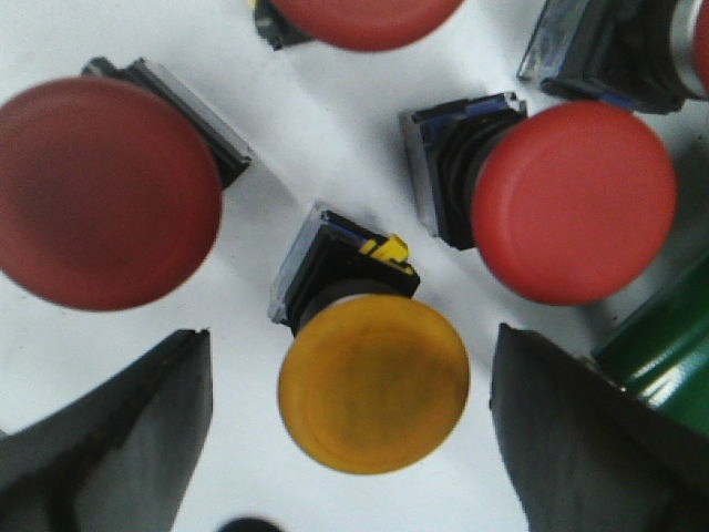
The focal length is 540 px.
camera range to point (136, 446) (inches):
3
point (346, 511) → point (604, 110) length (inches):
7
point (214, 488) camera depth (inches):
8
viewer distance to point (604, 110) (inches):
4
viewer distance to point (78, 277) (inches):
4
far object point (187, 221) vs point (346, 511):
point (346, 511)
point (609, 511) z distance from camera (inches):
3
